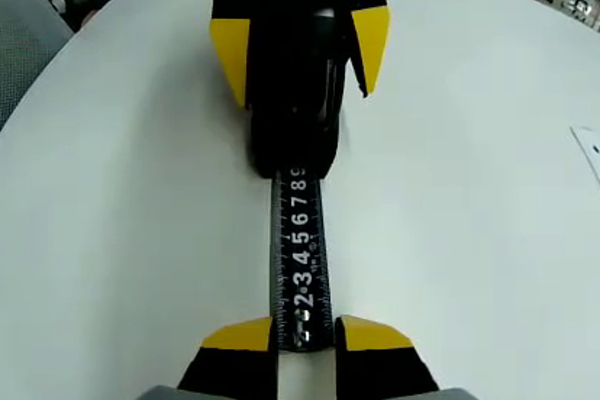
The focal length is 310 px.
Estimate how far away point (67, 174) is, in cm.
16.2
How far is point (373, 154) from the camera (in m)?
0.183
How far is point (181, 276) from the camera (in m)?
0.133
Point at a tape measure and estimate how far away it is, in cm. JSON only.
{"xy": [302, 307], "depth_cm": 11.7}
